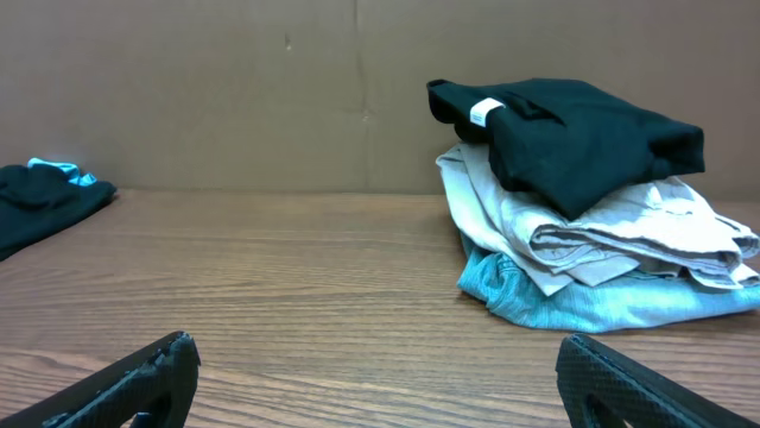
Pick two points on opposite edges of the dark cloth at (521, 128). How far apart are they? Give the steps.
Actual size ≈ 23.4 cm
Endpoints: (429, 92), (652, 180)
Size in pixels = √((652 - 429)² + (180 - 92)²) = 240 px
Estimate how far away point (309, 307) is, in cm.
39.3
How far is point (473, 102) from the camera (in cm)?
39.4
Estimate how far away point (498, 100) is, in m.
0.40
